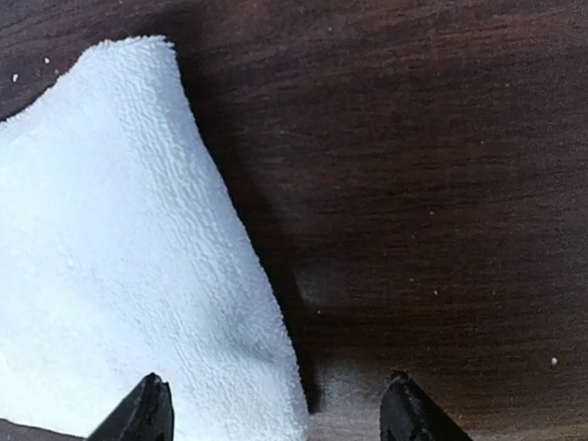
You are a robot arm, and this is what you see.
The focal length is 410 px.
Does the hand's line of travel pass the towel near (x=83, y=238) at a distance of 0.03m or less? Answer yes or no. no
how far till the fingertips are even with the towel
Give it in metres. 0.034m
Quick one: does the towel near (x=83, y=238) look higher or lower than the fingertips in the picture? higher
